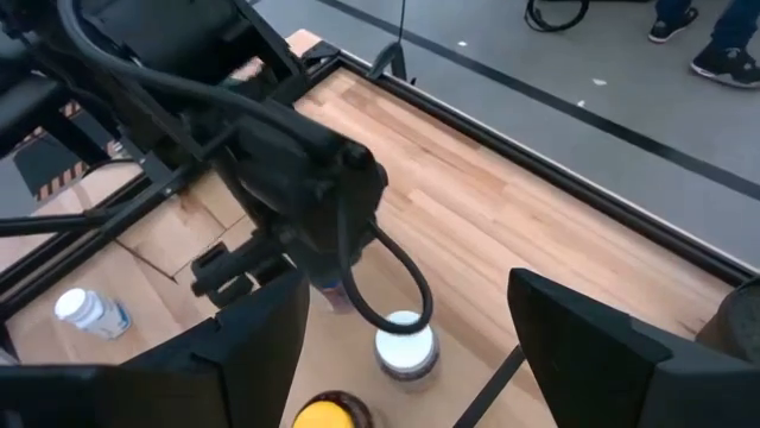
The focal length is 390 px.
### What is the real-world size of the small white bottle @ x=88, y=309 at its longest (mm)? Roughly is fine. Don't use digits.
Ninety-three millimetres.

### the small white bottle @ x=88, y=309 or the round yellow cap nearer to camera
The round yellow cap.

